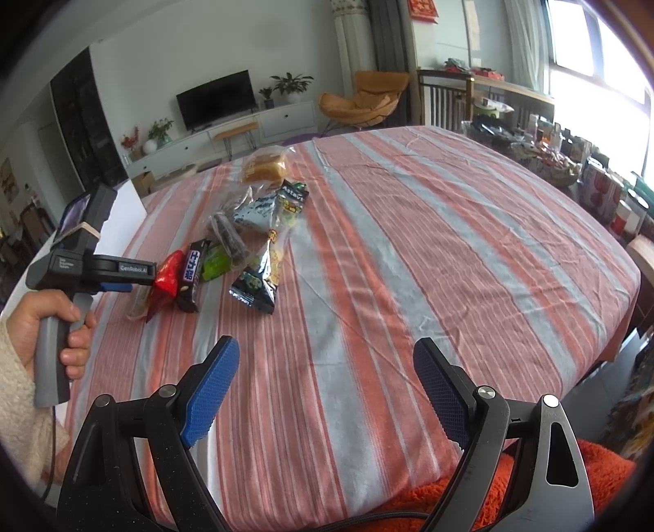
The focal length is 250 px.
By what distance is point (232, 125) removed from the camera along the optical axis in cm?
231.7

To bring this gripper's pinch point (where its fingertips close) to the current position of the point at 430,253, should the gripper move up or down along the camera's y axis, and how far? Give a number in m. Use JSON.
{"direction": "up", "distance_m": 0.054}

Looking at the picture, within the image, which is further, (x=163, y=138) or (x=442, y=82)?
(x=163, y=138)

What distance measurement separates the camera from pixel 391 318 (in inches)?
7.91

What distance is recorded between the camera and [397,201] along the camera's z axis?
12.99 inches

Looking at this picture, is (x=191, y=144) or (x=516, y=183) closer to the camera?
(x=516, y=183)

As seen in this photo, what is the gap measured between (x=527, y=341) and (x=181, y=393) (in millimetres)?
238

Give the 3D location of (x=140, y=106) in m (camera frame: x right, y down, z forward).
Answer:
(-2.205, -1.969, 1.933)

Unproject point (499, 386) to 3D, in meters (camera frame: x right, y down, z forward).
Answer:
(0.130, 0.086, 0.138)

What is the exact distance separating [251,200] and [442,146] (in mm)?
448

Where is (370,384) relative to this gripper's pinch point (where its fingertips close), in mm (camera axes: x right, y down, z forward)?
(32, 44, 35)

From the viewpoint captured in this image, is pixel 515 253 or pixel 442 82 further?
pixel 442 82

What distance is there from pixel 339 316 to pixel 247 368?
3.48 inches

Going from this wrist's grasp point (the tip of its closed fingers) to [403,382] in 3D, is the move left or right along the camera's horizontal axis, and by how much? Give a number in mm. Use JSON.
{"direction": "right", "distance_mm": 55}

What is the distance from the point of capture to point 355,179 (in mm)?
397

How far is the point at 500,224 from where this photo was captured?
0.266 metres

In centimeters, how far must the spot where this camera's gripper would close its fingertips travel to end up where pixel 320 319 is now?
8.3

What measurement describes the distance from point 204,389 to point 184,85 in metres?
3.269

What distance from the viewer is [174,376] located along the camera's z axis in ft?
0.605

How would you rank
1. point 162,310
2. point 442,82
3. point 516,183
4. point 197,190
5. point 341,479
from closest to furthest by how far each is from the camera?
point 341,479 < point 162,310 < point 516,183 < point 197,190 < point 442,82

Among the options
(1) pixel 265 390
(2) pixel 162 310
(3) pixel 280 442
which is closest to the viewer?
(3) pixel 280 442

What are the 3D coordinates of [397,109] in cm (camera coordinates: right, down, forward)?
(76.2, -165.6, 212.8)

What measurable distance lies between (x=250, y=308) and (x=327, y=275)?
8.2 centimetres

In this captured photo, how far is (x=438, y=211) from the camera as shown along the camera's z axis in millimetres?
302

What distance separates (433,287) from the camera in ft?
0.712

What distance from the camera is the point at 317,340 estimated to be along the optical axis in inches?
7.80

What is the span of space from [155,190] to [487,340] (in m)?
3.030
